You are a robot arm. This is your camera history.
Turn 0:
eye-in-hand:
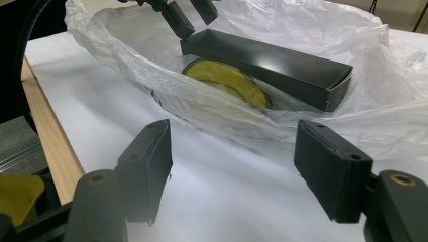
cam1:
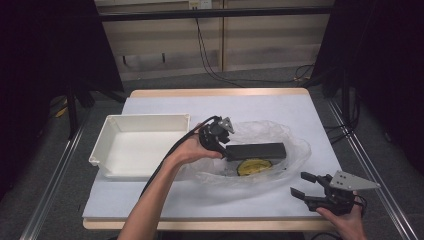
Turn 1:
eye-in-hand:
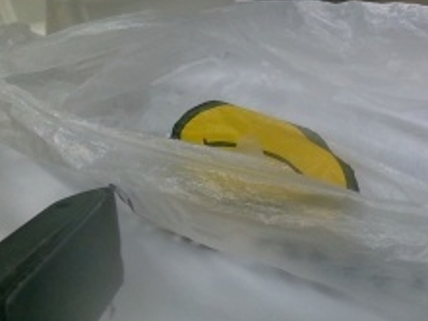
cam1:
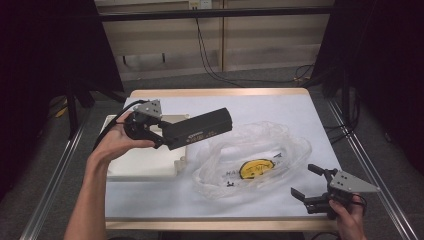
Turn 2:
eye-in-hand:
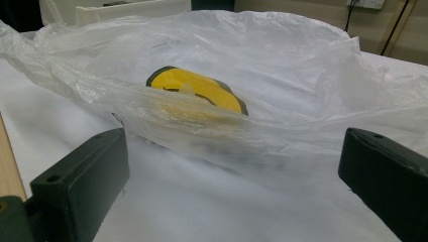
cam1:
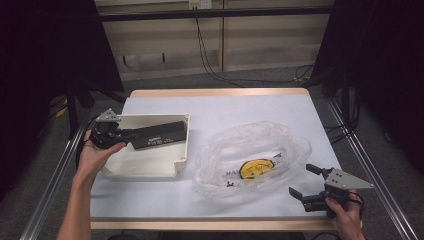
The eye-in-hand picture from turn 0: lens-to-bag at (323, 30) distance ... 24.1cm
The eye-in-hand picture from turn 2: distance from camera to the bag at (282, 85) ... 28.6cm
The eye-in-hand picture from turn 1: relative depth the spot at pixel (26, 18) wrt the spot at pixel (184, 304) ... 42.2cm
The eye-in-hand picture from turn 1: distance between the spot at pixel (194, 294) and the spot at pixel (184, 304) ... 0.6cm
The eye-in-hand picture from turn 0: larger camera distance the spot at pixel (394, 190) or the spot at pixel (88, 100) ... the spot at pixel (88, 100)
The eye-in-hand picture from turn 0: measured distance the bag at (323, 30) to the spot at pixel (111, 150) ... 25.9cm
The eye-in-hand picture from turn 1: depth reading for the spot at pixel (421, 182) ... 23.5cm
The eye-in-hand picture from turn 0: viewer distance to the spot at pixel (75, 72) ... 36.6cm
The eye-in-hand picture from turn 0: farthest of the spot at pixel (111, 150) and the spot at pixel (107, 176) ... the spot at pixel (111, 150)
